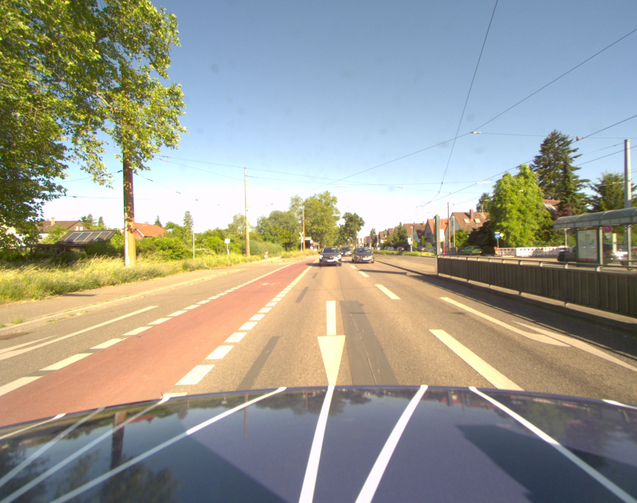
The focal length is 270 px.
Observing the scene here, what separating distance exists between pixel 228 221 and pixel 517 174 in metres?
64.7

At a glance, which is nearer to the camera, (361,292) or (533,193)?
(361,292)

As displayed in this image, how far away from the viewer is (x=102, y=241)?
2818cm

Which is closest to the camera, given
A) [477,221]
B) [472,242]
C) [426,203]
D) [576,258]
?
[576,258]

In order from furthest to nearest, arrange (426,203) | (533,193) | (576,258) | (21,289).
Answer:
(533,193), (426,203), (576,258), (21,289)

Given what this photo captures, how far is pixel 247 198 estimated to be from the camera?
102ft

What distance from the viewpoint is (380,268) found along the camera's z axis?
19866mm

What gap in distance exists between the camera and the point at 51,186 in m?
11.3

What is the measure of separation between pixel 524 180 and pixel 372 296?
40849mm

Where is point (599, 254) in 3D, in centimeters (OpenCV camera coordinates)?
(1516, 15, 1408)

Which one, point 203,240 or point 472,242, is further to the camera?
point 472,242

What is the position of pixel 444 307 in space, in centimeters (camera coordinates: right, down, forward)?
(331, 145, 704)

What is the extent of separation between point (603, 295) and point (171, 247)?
27192mm

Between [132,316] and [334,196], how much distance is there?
7442 centimetres

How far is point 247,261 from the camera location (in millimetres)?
28257

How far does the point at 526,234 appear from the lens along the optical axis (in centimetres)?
3564

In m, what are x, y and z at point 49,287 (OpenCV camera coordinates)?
(-8.58, 1.14, 9.24)

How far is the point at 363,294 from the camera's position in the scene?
9421mm

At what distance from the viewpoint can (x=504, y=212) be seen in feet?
120

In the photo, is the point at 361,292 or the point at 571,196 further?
the point at 571,196

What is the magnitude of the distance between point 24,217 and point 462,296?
53.0 feet

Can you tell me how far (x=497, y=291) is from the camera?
8.40m

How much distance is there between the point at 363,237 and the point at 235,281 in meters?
36.0
